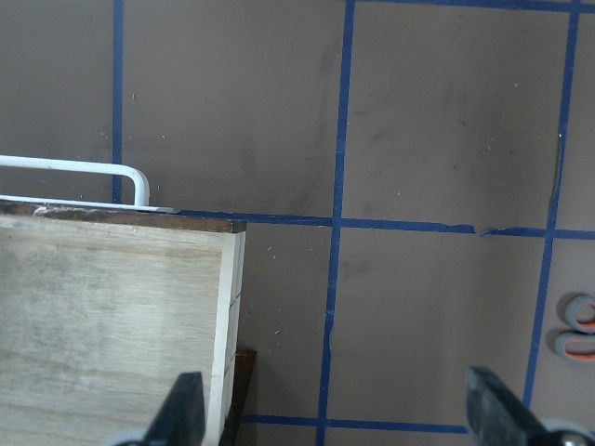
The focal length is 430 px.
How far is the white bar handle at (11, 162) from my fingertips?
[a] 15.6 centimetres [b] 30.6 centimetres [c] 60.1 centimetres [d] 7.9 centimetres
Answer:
[b]
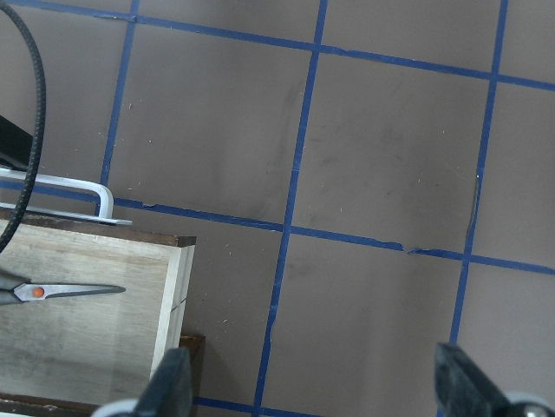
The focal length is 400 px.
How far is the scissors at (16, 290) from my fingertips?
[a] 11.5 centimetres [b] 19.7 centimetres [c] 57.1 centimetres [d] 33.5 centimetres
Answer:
[d]
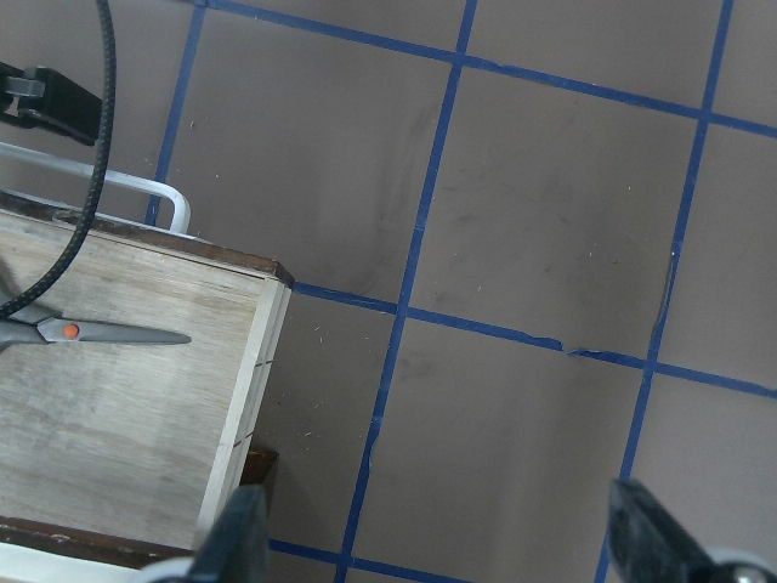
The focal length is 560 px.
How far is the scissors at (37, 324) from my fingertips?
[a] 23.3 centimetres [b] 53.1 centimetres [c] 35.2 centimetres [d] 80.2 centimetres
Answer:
[c]
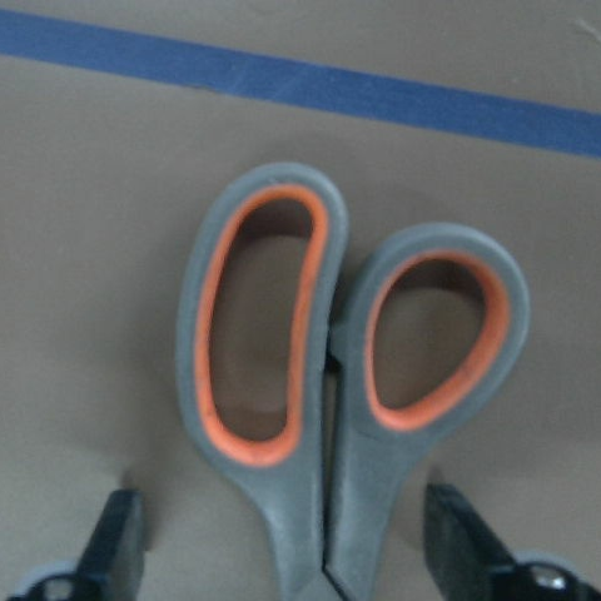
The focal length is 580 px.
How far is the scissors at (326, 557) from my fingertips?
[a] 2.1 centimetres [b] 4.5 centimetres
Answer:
[a]
